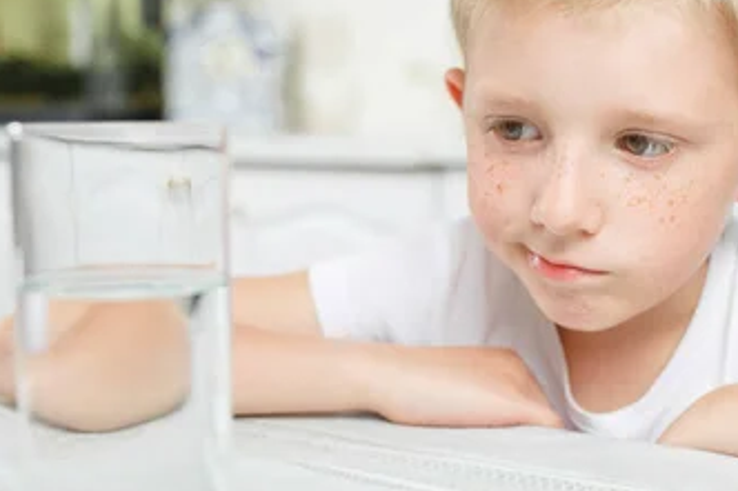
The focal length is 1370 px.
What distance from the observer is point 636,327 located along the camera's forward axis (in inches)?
39.3

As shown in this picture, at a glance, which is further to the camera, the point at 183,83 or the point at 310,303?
the point at 183,83

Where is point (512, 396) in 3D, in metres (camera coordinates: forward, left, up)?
(0.73, -0.08, -0.08)

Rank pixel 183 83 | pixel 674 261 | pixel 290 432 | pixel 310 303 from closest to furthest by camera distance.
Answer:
pixel 290 432 → pixel 674 261 → pixel 310 303 → pixel 183 83

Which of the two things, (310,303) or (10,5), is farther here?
(10,5)

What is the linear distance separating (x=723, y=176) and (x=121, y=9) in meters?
2.23

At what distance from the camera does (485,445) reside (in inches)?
25.1

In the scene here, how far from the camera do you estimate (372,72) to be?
2842 millimetres

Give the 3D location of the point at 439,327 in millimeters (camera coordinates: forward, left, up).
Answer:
(1070, -55, -65)

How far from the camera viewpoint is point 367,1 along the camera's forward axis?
2833 millimetres

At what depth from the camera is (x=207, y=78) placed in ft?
8.98

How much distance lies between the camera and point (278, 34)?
2897mm

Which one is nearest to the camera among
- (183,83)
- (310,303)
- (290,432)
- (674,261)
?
(290,432)

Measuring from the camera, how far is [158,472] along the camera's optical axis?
40 cm

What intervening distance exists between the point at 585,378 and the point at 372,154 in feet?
4.02

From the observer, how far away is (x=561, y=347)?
3.32 ft

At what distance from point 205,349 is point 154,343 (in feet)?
0.05

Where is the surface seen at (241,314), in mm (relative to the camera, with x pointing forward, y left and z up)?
(1052, 98, -53)

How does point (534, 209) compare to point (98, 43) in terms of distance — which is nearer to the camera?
point (534, 209)

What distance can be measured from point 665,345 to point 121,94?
2024 mm

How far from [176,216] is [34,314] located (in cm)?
5

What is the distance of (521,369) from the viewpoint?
79 centimetres

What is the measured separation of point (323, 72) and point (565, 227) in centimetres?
221
